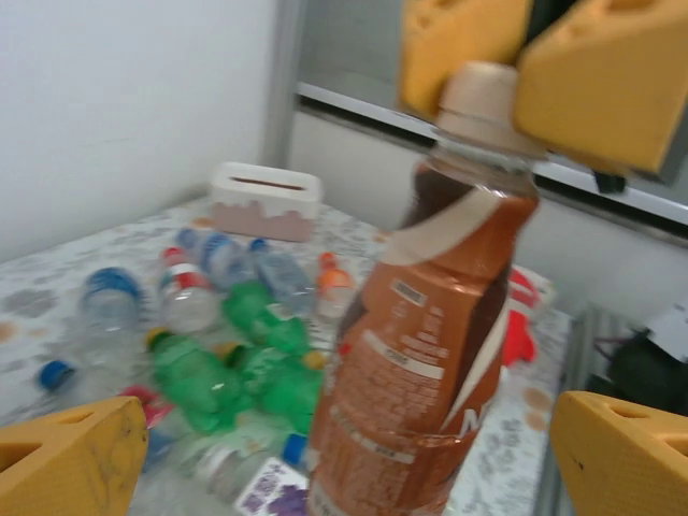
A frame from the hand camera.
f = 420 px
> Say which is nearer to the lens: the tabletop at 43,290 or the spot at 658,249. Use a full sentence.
Of the tabletop at 43,290 and the spot at 658,249, the one in front from the camera's view is the tabletop at 43,290.
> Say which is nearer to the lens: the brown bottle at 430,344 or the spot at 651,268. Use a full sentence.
Of the brown bottle at 430,344 and the spot at 651,268, the one in front from the camera's view is the brown bottle at 430,344.
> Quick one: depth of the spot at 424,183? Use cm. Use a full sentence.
From the lens, the spot at 424,183 is about 11.6 centimetres away.
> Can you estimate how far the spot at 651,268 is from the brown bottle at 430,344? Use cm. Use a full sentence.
In the real scene, the brown bottle at 430,344 and the spot at 651,268 are separated by 82.2 centimetres, point to point.
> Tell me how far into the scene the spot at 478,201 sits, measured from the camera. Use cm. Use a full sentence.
The distance from the camera to the spot at 478,201 is 10.6 centimetres.
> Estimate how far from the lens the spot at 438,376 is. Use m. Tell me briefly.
The depth of the spot at 438,376 is 0.119 metres.
